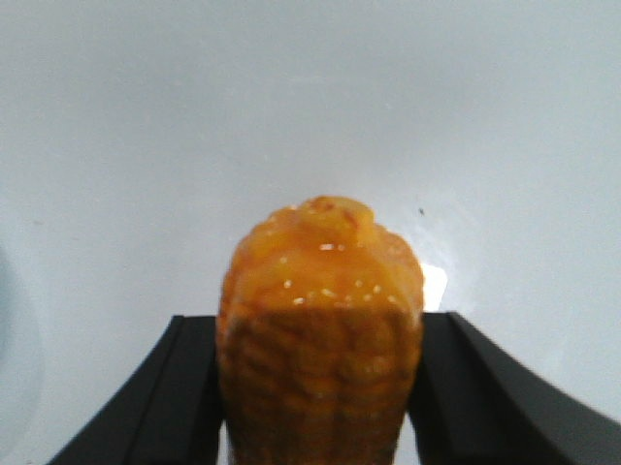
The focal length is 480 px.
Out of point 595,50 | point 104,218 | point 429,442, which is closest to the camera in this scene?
point 429,442

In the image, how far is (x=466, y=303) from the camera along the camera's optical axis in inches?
7.93

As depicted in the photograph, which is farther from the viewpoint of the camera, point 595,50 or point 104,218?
point 104,218

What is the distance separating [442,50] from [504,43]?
2.1 centimetres

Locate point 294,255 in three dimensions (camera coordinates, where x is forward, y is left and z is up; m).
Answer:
(0.089, 0.002, -0.006)

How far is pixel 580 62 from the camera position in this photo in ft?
0.569

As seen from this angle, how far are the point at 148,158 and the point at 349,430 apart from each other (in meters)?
0.140

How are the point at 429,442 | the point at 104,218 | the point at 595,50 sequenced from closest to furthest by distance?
1. the point at 429,442
2. the point at 595,50
3. the point at 104,218

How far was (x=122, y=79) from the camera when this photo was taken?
18.4cm

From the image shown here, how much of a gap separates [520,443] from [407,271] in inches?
3.95

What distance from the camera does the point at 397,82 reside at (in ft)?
0.587

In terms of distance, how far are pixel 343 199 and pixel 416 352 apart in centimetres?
9.8

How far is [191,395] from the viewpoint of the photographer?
0.086 metres

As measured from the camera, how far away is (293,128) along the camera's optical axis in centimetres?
18.6

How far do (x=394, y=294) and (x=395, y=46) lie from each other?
0.118 metres

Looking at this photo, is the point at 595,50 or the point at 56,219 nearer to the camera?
the point at 595,50

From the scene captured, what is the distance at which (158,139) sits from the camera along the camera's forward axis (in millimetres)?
190

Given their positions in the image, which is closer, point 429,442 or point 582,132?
point 429,442

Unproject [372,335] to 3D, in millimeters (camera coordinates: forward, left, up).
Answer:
(84, -11, -20)

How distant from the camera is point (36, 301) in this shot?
0.212 meters

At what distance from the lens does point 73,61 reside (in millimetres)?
183

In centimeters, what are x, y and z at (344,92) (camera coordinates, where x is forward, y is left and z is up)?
(18.1, -1.4, 4.9)

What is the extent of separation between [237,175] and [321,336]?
12.0cm
